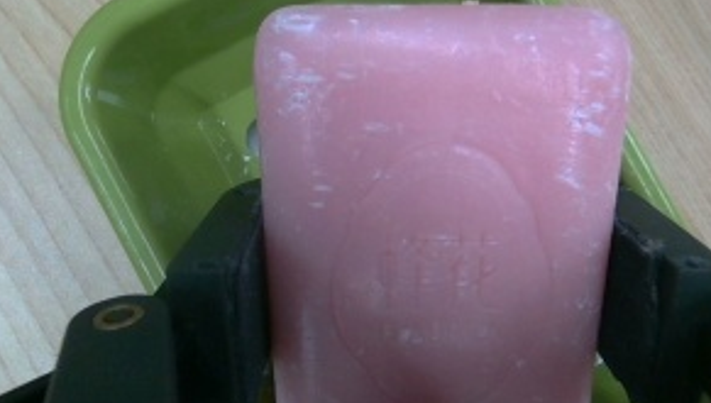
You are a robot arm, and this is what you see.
- the depth at the green soap dish at (147, 91)? Round it.
- 4 inches
- Camera-to-surface at (360, 265) range? Round it.
- 3 inches
- Q: distance between the pink soap bar at (441, 238) and the green soap dish at (147, 91)? Round it.
- 3 inches
- Please report the distance between the lens and the surface at (272, 186). Round it.
- 3 inches
- Distance of the surface at (101, 52) from the lens? Round it.
- 4 inches
